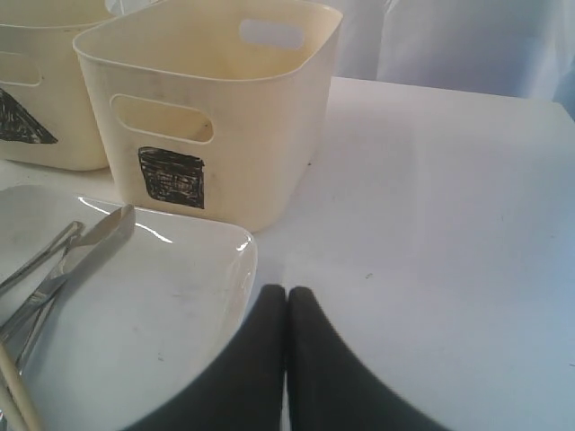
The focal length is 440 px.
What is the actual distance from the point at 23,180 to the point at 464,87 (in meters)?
0.637

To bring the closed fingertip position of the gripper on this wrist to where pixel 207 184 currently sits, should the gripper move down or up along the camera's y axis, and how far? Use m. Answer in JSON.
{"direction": "up", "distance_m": 0.041}

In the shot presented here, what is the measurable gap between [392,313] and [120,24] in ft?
1.027

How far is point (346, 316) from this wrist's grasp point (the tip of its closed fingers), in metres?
0.214

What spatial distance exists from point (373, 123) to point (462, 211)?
7.84 inches

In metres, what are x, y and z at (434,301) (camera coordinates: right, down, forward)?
(0.112, 0.080, 0.337)

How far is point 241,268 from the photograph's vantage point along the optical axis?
337 millimetres

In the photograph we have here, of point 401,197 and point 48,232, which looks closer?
point 48,232

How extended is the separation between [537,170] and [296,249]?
30.4cm

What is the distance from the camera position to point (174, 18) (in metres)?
0.449

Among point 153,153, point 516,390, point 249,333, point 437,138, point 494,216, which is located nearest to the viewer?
point 249,333

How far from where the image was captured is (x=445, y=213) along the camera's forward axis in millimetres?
428

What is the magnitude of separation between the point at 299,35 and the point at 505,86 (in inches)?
15.69

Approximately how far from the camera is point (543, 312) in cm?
33.1

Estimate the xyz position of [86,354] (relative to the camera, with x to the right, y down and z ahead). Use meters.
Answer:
(-0.127, 0.101, 0.285)

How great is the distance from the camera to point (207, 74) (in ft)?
1.706

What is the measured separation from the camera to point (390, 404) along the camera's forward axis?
6.7 centimetres

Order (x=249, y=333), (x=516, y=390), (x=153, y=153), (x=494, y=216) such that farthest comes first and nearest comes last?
(x=494, y=216) > (x=153, y=153) > (x=516, y=390) > (x=249, y=333)

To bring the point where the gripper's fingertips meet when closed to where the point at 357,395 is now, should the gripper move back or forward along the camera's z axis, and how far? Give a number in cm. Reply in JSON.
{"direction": "back", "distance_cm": 5.1}

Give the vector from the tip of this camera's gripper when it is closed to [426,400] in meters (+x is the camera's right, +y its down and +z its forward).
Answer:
(0.085, 0.093, 0.151)

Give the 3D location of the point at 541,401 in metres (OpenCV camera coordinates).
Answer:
(0.156, 0.126, 0.273)

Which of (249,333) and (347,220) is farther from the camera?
(347,220)

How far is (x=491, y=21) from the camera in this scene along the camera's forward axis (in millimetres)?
659

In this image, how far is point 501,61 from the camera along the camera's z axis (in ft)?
2.256

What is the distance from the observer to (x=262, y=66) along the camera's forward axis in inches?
20.58

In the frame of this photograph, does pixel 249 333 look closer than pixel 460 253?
Yes

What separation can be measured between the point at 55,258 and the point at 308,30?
1.082 feet
